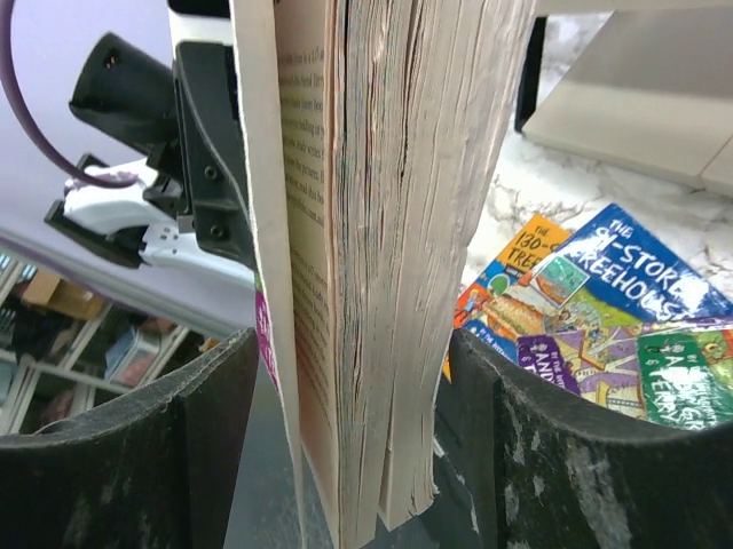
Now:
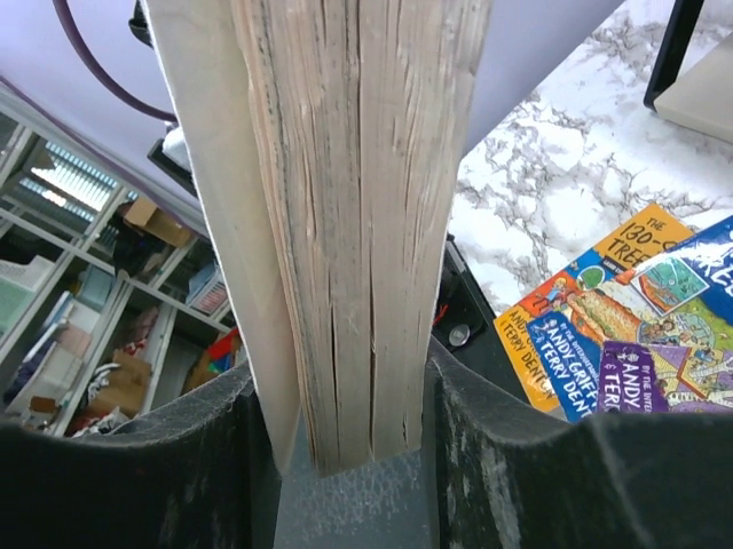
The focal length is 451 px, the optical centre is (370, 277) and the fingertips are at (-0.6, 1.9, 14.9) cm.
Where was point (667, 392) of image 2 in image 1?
[574, 371]
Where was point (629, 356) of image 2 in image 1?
[539, 346]
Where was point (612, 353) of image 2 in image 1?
[525, 347]
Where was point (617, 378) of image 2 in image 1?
[533, 367]
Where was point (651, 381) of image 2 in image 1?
[560, 364]
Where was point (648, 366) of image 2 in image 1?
[556, 352]
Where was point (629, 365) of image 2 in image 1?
[540, 354]
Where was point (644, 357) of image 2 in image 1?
[551, 345]
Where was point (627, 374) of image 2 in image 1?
[540, 362]
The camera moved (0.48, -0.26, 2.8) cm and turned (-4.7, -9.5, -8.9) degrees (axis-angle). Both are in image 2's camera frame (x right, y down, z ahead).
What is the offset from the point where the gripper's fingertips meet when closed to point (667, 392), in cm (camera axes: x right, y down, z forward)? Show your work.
Match in image 1: (574, 371)
Lens distortion: small, but the point shifts too little to triangulate reliably
Estimated depth: about 30.6 cm
Right of the camera: about 20.5 cm
Down from the camera: about 8.0 cm
Offset = (right, down, depth) - fingertips = (20.5, 8.0, 30.6) - (-0.6, 1.9, 14.9) = (21.1, 6.1, 15.7) cm
Would closing now pinch that exact spot? no
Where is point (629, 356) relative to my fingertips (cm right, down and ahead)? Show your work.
Match in image 1: (539, 346)
Lens distortion: small, but the point shifts too little to triangulate reliably
Estimated depth: about 32.8 cm
Right of the camera: about 19.1 cm
Down from the camera: about 5.8 cm
Offset = (right, down, depth) - fingertips = (19.1, 5.8, 32.8) - (-0.6, 1.9, 14.9) = (19.7, 3.9, 17.9) cm
Would closing now pinch that exact spot? no
